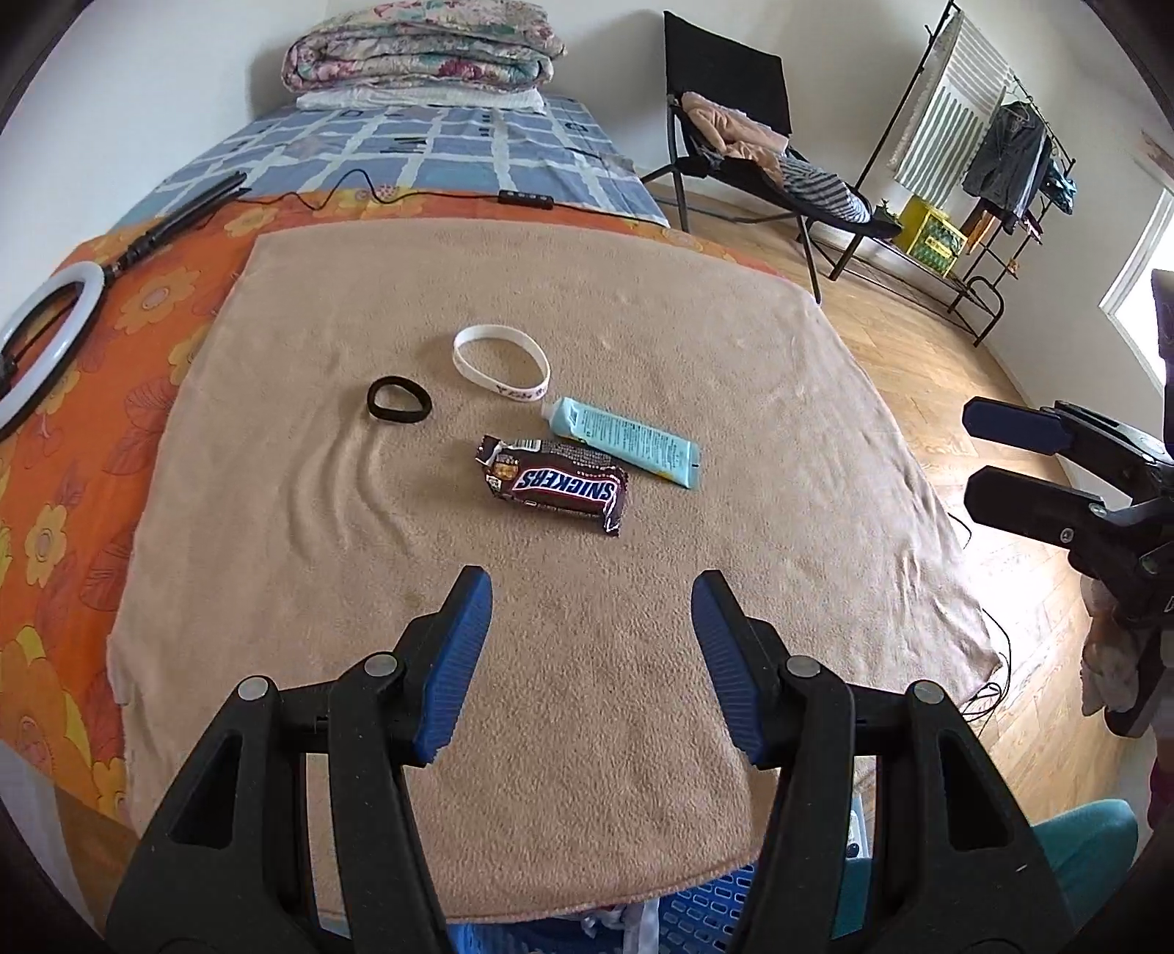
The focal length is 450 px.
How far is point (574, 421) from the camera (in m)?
0.268
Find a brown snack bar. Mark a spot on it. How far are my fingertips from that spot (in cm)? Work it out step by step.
Where the fingertips would meet: at (588, 581), depth ≈ 13.1 cm
Brown snack bar: at (552, 475), depth ≈ 24.2 cm
Ahead = object depth − fingertip depth = 24.2 − 13.1 = 11.1 cm
Right of the fingertips ≈ -1.9 cm
Down from the fingertips ≈ -2.8 cm
Total distance = √(ahead² + right² + down²) = √(11.1² + (-1.9)² + (-2.8)²) = 11.6 cm
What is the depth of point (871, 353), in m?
1.218
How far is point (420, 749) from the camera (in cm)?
6.1
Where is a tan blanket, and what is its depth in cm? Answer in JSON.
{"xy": [299, 528], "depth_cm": 19.6}
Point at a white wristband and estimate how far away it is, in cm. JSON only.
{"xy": [478, 332], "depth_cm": 30.3}
